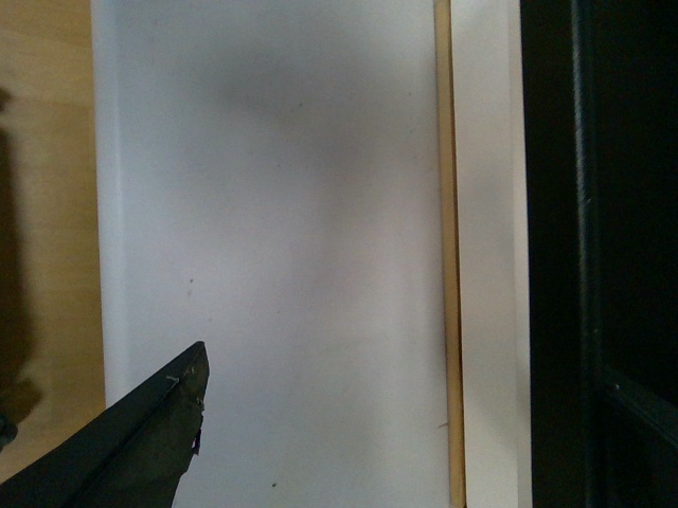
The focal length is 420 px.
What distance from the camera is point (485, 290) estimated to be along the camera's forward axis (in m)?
0.245

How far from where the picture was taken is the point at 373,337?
251 mm

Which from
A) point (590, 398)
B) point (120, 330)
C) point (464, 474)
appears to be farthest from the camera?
point (464, 474)

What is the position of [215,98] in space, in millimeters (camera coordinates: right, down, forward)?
(-63, -81, 213)

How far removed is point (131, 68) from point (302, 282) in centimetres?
13.3

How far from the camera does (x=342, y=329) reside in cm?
24.2

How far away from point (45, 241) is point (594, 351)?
1014mm

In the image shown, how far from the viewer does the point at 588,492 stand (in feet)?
0.278

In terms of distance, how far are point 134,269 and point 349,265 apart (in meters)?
0.113

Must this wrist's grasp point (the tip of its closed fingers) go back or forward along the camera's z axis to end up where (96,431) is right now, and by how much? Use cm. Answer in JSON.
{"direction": "back", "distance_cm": 3.0}

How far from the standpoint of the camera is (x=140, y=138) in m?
0.196

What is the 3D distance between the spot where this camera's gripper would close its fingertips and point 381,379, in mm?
161

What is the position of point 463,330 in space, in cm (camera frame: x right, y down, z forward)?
(7.7, 4.5, 26.1)

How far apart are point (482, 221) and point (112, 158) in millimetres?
196

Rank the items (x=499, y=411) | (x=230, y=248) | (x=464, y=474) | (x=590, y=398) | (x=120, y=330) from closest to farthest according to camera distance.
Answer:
(x=590, y=398) < (x=120, y=330) < (x=230, y=248) < (x=499, y=411) < (x=464, y=474)

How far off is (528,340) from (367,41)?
22.0cm

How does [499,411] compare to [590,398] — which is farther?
[499,411]

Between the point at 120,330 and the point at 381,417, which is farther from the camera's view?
the point at 381,417

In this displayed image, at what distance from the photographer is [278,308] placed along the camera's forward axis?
22.5cm

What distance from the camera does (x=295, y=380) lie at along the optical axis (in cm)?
22.8

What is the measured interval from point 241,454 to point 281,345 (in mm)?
58

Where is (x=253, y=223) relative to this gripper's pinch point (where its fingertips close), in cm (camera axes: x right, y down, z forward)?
(-5.3, -4.1, 12.0)

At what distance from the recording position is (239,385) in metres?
0.215

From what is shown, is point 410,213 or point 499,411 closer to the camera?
point 499,411

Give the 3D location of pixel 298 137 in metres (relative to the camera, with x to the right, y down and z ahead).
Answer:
(-0.023, -0.067, 0.233)

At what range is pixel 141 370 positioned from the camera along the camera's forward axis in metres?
0.193

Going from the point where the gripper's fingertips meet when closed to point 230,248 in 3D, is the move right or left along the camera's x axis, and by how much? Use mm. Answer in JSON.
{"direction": "left", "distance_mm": 63}
